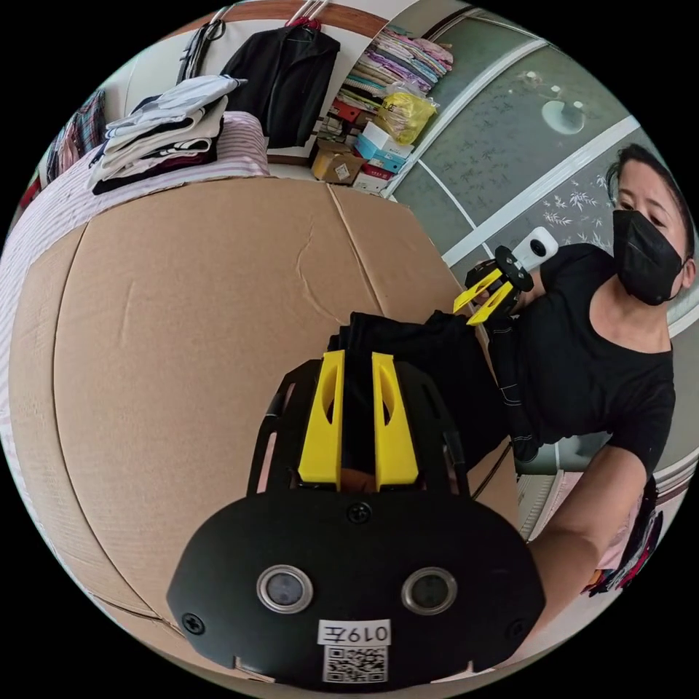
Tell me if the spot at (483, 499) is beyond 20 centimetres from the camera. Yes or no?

Yes.

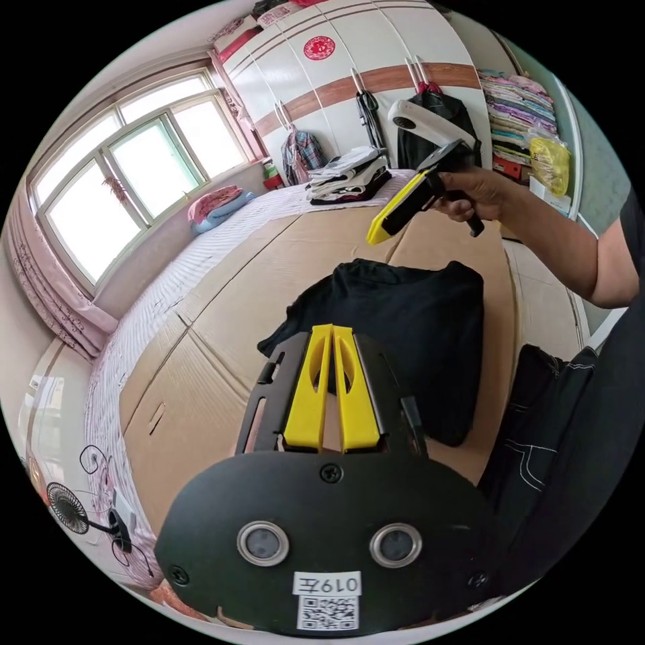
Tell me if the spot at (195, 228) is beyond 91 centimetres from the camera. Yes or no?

Yes.

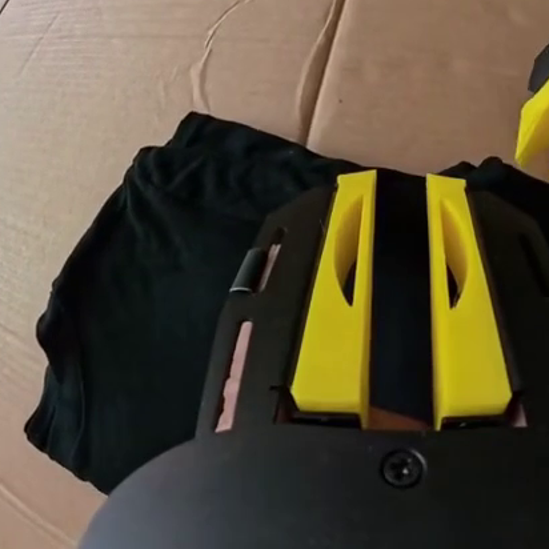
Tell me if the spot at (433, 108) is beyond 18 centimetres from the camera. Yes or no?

Yes.

